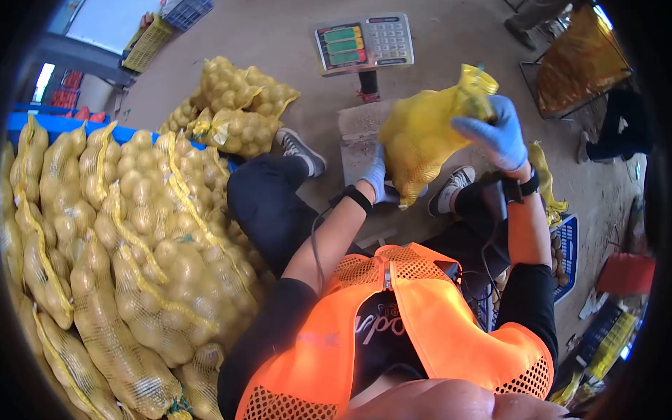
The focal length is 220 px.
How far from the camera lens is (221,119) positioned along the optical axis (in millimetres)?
671

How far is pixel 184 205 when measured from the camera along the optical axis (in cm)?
45.5

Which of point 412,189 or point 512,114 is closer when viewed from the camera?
point 512,114

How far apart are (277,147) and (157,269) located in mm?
686

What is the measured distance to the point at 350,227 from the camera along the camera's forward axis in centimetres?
43.2

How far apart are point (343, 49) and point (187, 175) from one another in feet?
1.835

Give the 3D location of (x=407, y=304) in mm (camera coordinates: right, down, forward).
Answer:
(89, 116, 241)

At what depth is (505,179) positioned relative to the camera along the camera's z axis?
0.701 feet

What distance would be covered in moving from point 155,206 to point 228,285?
252 mm

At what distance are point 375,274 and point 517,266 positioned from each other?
0.821 ft

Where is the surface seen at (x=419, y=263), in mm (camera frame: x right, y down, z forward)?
(134, 86, 326)

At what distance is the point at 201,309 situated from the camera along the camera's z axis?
338 millimetres

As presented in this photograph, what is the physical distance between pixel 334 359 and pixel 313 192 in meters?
0.746

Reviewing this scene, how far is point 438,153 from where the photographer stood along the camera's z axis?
1.207 ft

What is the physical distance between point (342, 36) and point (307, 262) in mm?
536

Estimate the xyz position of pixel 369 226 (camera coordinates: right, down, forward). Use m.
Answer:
(0.131, 0.067, 0.857)

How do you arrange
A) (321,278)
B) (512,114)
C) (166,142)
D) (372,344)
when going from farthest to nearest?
1. (166,142)
2. (321,278)
3. (372,344)
4. (512,114)

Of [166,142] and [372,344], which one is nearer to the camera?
[372,344]

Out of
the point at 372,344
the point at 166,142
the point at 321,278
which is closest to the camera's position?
the point at 372,344

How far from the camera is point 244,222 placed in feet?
1.475

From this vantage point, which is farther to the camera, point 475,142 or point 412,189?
point 412,189

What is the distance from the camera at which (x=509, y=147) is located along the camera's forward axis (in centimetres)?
17.7

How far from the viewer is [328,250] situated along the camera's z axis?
402 millimetres
